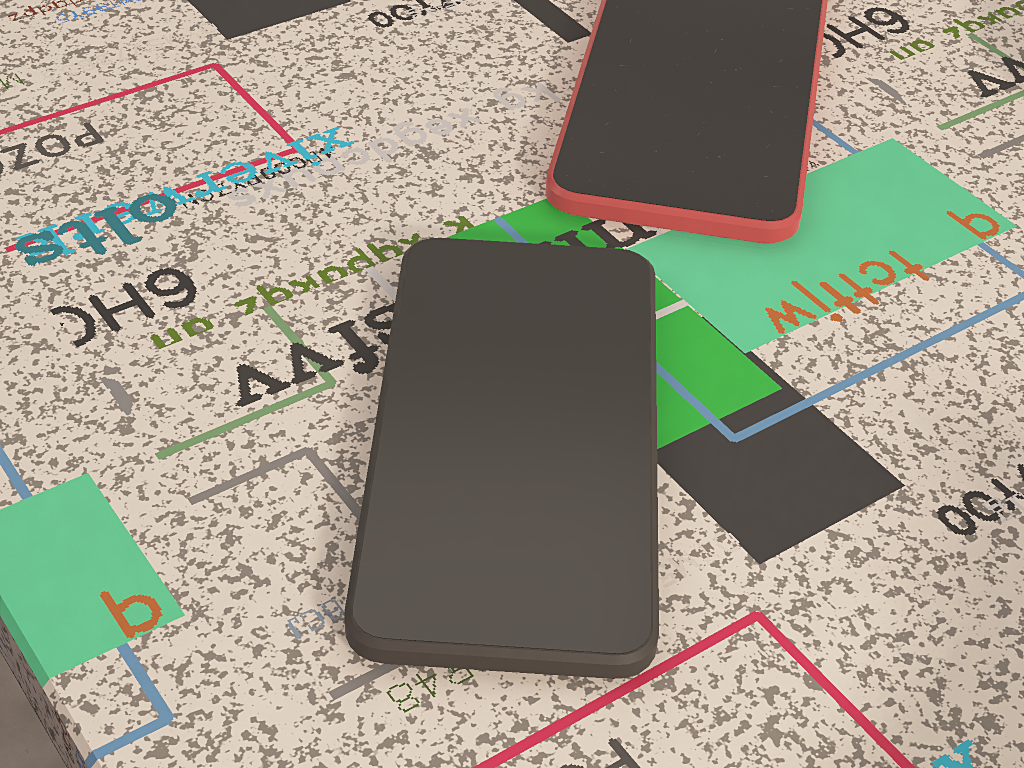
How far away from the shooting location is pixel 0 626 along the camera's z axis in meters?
0.40

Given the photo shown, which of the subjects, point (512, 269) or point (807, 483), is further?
point (512, 269)

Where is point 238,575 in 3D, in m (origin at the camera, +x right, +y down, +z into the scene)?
(-0.065, 0.045, 0.398)

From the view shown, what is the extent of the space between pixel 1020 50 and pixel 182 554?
0.35 meters

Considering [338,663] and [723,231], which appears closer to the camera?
[338,663]

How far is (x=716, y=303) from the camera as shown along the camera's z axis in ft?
1.56

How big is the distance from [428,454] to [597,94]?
0.17 metres

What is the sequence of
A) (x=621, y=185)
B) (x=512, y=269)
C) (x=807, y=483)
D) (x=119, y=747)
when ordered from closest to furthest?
1. (x=119, y=747)
2. (x=807, y=483)
3. (x=512, y=269)
4. (x=621, y=185)

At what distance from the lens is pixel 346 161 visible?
52.0cm

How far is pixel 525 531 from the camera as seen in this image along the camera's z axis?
1.312 ft

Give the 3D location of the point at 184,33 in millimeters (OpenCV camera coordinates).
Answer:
(-111, -119, 571)

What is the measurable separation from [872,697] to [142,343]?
0.21 meters

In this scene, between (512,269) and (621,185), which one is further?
(621,185)

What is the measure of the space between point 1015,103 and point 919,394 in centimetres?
15.3

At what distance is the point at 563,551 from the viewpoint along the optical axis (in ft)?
1.30

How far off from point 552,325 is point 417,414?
50 mm

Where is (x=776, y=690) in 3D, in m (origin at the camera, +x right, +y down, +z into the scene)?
(0.060, 0.069, 0.379)

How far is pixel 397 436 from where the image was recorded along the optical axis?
1.384ft

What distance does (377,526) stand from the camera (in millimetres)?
400

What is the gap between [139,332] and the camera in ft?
1.51

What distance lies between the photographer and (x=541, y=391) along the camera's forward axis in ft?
1.43

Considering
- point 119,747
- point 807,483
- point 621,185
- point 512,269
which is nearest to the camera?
point 119,747

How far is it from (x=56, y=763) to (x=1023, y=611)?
37.05 inches
